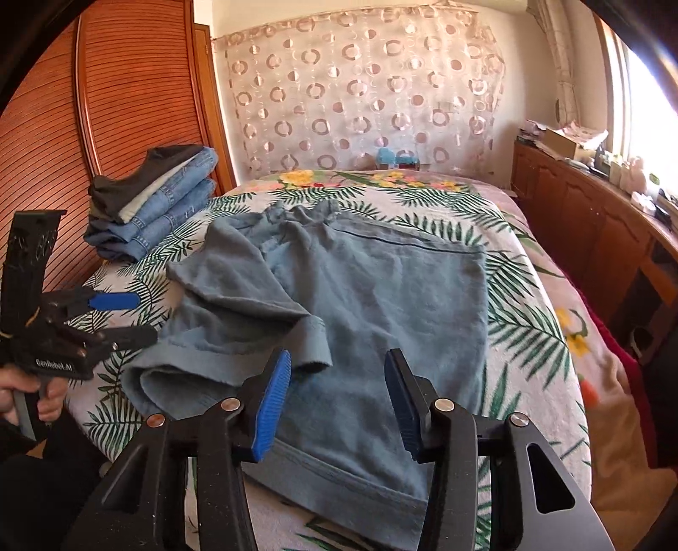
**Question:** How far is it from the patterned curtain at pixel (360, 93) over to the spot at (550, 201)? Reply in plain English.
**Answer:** Around 145 centimetres, point to point.

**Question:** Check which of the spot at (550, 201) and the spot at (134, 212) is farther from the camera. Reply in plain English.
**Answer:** the spot at (550, 201)

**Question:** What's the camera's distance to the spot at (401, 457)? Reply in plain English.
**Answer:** I'd estimate 12 centimetres.

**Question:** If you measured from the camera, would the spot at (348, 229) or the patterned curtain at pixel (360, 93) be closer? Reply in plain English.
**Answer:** Closer: the spot at (348, 229)

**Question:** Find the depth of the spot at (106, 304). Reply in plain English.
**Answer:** 15 centimetres from the camera.

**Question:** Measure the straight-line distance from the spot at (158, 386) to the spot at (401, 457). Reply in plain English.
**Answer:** It's about 16 centimetres.

